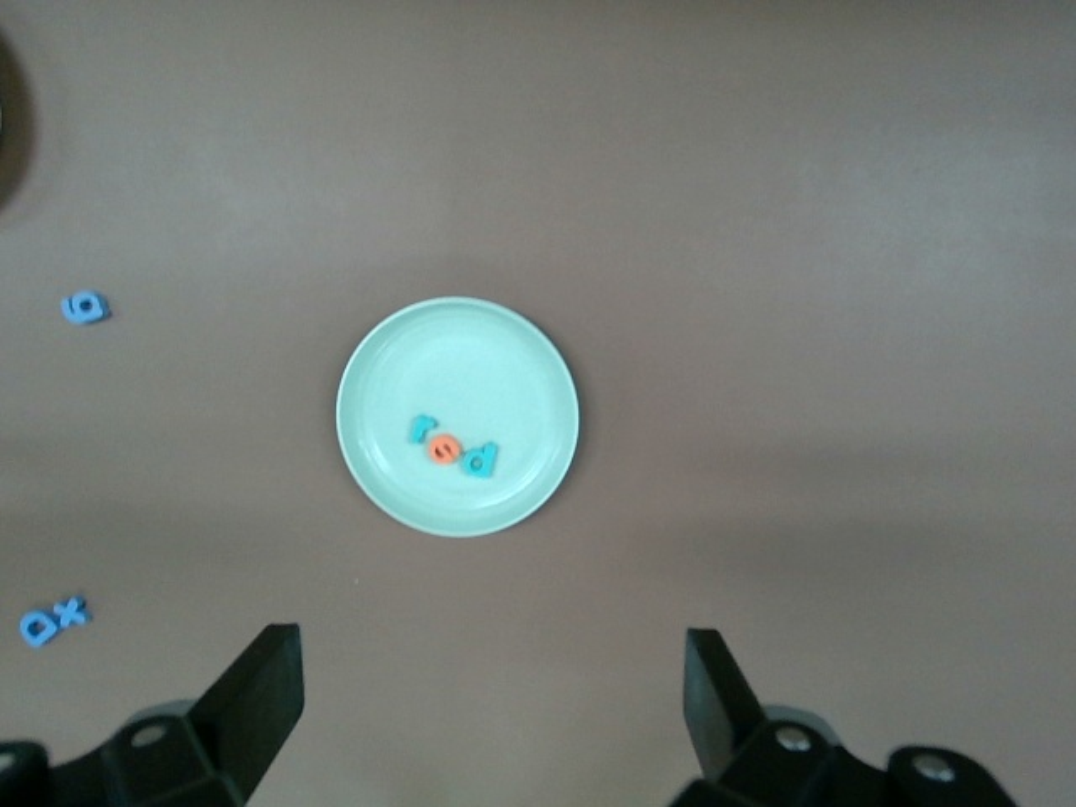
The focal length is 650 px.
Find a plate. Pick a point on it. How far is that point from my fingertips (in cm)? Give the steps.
Where the fingertips would meet: pixel (499, 643), depth ~ 16.4 cm
Plate: pixel (461, 365), depth ~ 54.5 cm
Forward = object depth - fingertip depth = 54.5 - 16.4 = 38.1 cm
Right of the fingertips ~ -5.7 cm
Down from the fingertips ~ -9.4 cm
Distance = sqrt(forward**2 + right**2 + down**2) = sqrt(38.1**2 + (-5.7)**2 + (-9.4)**2) = 39.7 cm
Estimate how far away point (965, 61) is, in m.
0.505
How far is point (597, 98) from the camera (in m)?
0.514
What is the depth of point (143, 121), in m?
0.522
